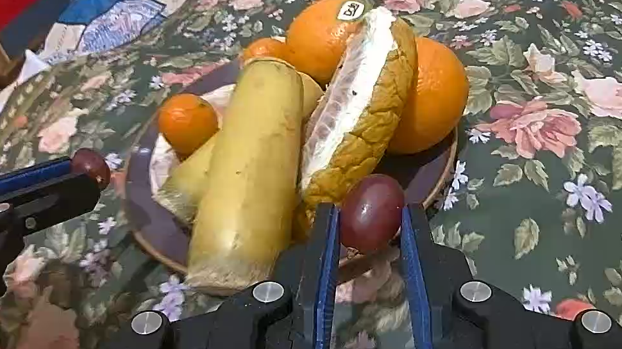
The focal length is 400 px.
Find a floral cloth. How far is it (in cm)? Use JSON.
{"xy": [602, 94], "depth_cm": 23.7}
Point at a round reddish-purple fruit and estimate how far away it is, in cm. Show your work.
Location: (374, 211)
Opposite edges: (364, 254), (377, 174)
Apparent span = √((377 - 364)² + (254 - 174)²) = 81 px
Physical span ≈ 2.6 cm
Depth = focal length × physical span / apparent span = 400 × 2.6 / 81 = 12.8 cm
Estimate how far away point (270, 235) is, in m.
0.13
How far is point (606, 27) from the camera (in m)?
0.31
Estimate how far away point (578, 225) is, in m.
0.17
